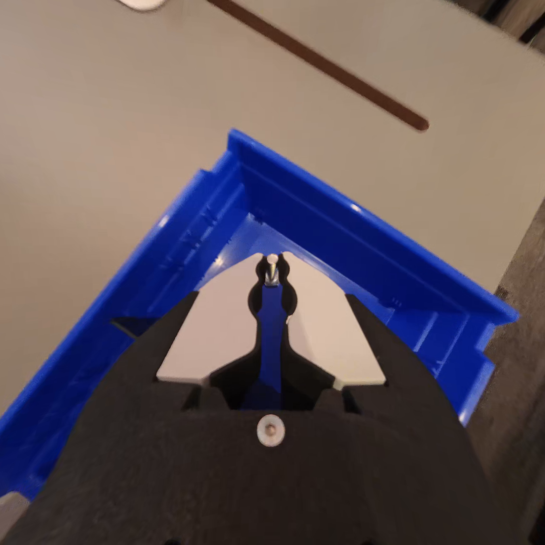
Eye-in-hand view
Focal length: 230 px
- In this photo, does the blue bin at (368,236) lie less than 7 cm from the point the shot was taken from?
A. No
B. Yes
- A.
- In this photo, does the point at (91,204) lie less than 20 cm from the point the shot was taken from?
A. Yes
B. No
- B.
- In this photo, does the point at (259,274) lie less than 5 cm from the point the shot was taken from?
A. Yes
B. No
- B.
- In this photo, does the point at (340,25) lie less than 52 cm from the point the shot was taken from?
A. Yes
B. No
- A.
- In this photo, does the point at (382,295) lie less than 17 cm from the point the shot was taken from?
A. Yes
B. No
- B.
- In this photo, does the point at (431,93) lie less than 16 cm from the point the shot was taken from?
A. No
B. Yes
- A.
